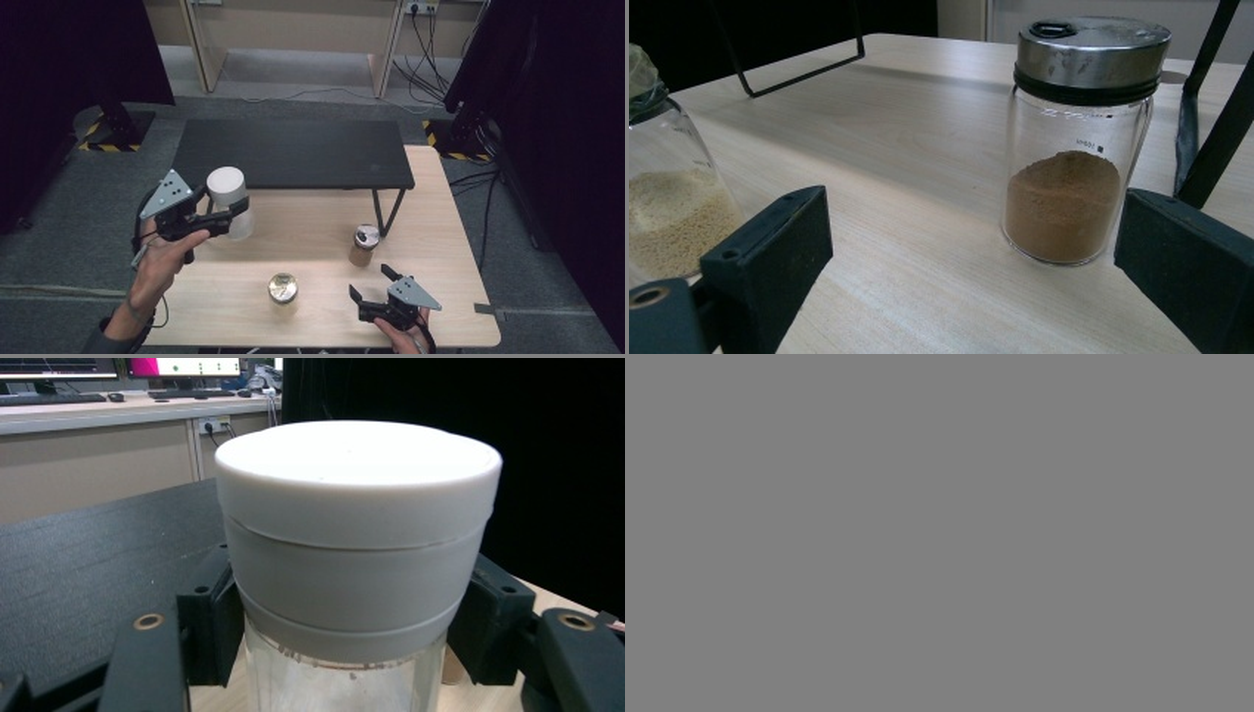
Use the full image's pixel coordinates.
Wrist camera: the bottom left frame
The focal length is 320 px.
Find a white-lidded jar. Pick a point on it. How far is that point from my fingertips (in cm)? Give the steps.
Where the fingertips would meet: at (341, 553), depth ≈ 11.2 cm
White-lidded jar: at (354, 550), depth ≈ 5.2 cm
Forward = object depth - fingertip depth = 5.2 - 11.2 = -6.0 cm
Right of the fingertips ≈ -0.4 cm
Down from the fingertips ≈ -0.4 cm
Distance = sqrt(forward^2 + right^2 + down^2) = sqrt((-6.0)^2 + (-0.4)^2 + (-0.4)^2) = 6.0 cm
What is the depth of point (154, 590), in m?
0.184
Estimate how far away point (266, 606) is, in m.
0.064
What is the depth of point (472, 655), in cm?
7.9
